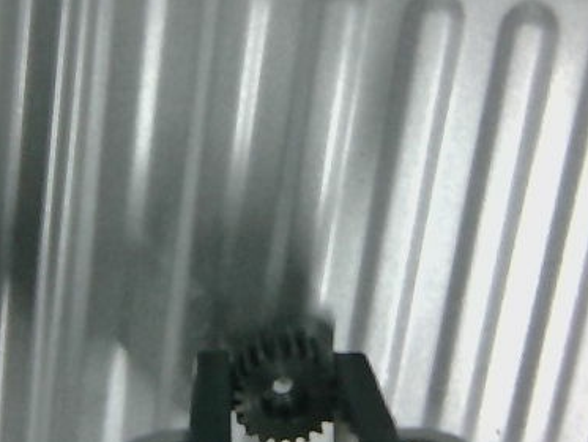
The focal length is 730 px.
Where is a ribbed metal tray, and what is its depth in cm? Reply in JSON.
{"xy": [390, 79], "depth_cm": 14.9}
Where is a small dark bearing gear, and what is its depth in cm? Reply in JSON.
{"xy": [284, 381], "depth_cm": 14.6}
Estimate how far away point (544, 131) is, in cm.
15.3
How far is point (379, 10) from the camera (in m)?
0.147
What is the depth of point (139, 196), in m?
0.150
